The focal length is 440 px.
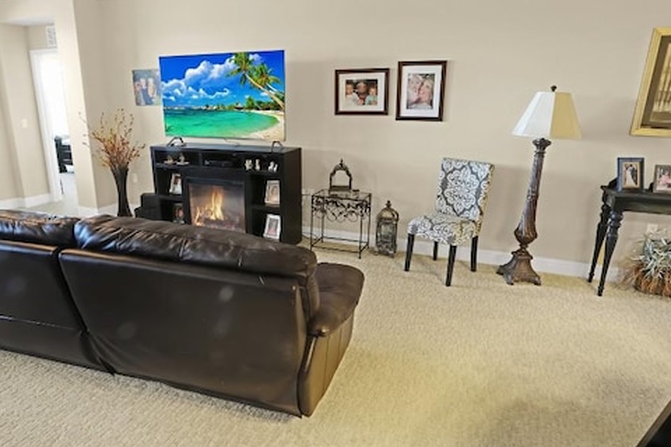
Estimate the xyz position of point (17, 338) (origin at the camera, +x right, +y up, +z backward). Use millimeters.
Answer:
(-1623, -589, -2099)

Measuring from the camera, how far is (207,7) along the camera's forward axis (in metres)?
4.29

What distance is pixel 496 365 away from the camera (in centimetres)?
247

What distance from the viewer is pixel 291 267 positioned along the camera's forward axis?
1.49 meters

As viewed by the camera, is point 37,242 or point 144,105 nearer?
point 37,242

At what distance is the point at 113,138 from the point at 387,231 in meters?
3.16

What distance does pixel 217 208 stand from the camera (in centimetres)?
428

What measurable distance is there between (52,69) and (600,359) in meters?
6.49

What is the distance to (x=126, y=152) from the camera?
4.73 meters

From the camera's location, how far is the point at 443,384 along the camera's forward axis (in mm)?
2271

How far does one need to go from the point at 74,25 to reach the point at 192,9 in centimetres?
129

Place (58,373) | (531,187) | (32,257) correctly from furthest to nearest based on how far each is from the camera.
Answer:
(531,187)
(58,373)
(32,257)

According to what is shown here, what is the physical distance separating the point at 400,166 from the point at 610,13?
1.85m

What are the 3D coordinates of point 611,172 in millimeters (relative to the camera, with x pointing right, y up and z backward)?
(2107, 391, -3534)

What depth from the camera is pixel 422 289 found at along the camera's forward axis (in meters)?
3.41

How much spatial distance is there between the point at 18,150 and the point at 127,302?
495cm

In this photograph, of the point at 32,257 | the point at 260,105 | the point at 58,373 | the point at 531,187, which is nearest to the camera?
the point at 32,257

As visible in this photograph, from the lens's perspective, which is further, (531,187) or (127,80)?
(127,80)

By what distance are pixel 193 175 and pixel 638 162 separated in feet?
12.0

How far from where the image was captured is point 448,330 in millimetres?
2821

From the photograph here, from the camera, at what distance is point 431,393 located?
86.5 inches

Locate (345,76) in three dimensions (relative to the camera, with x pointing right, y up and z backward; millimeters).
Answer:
(83, 1340, -3991)
